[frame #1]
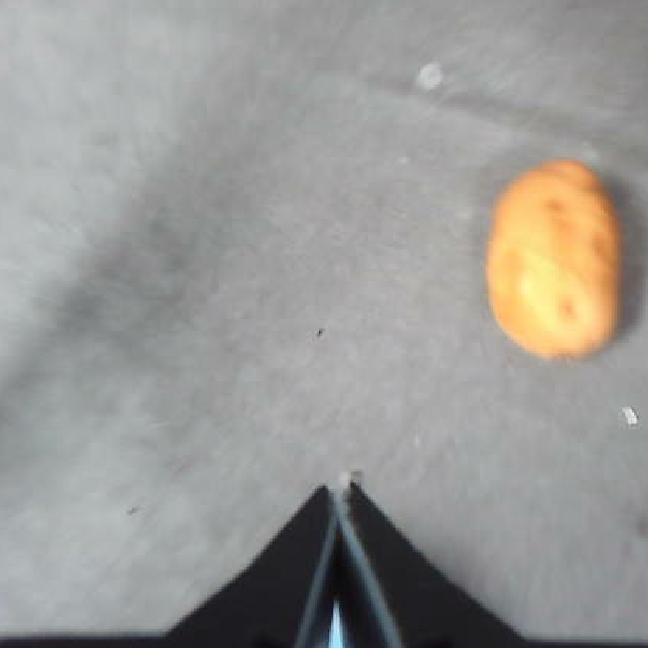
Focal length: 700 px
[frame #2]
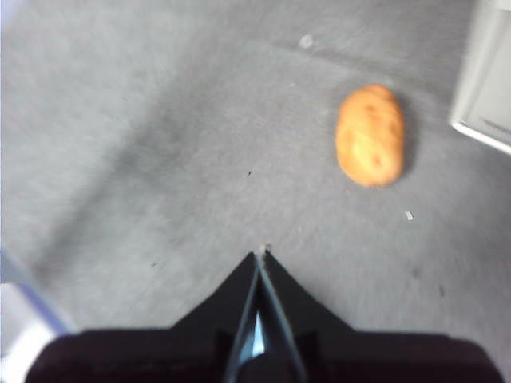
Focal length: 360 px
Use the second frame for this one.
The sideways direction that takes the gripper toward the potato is right.
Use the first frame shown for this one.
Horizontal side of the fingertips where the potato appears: right
